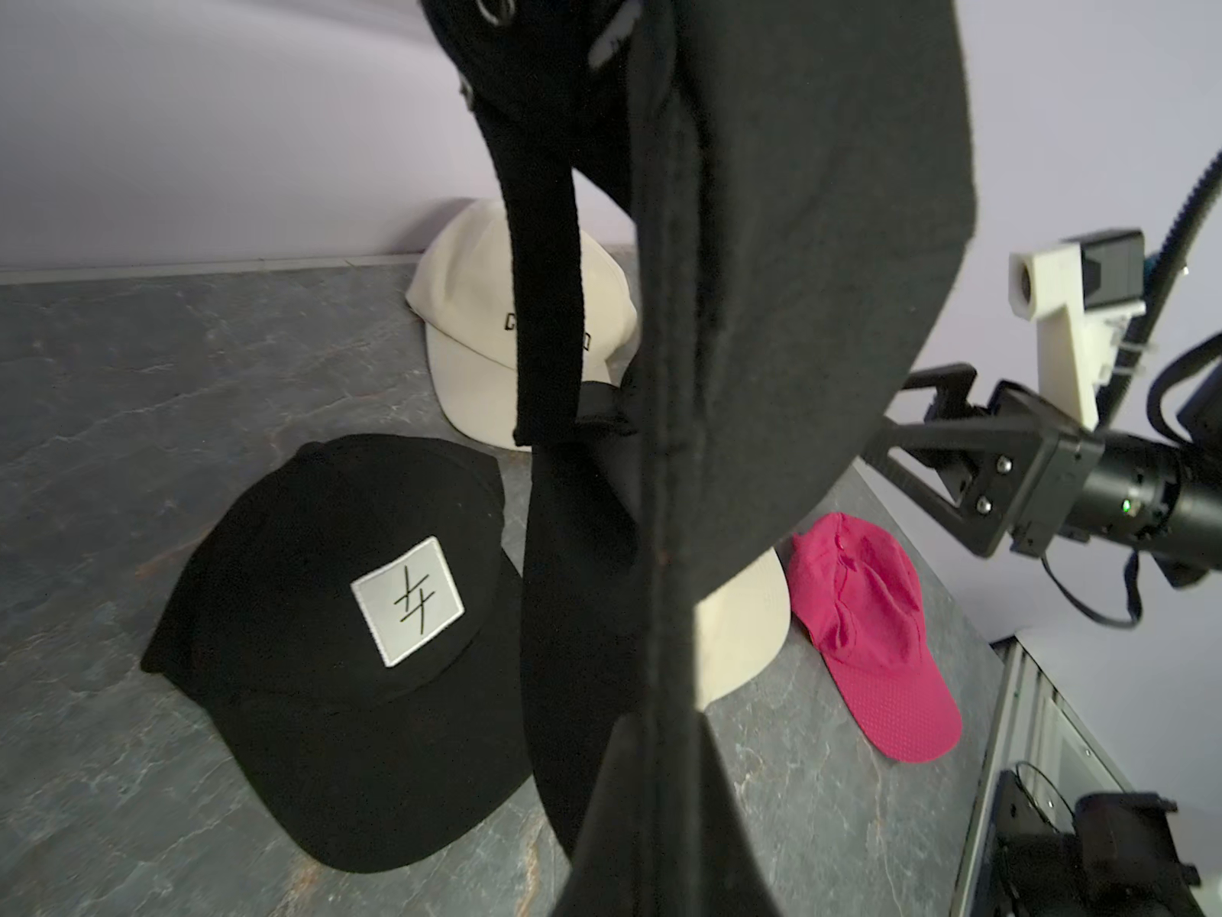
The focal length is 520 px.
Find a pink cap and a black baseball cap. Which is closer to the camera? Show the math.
Pink cap: at (853, 578), depth ≈ 54.2 cm
Black baseball cap: at (364, 714), depth ≈ 27.1 cm
Compare the depths: 27.1 < 54.2
Answer: black baseball cap
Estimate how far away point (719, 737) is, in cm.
40.3
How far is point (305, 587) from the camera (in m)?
0.254
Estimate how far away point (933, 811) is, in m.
0.480
